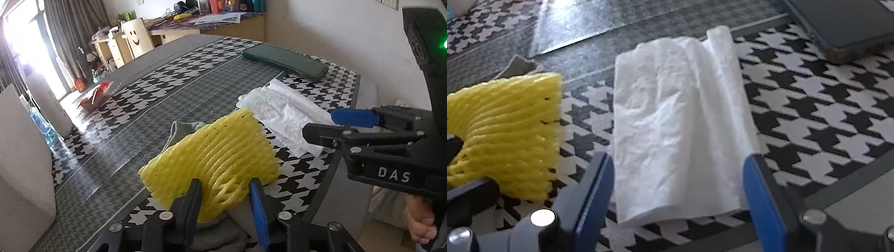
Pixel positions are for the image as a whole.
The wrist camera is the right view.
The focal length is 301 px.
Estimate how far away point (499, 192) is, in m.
0.133
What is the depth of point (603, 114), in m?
0.176
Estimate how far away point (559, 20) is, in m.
0.264
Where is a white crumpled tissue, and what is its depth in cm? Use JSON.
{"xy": [682, 127], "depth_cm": 14.6}
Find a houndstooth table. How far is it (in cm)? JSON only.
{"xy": [873, 102], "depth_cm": 14.8}
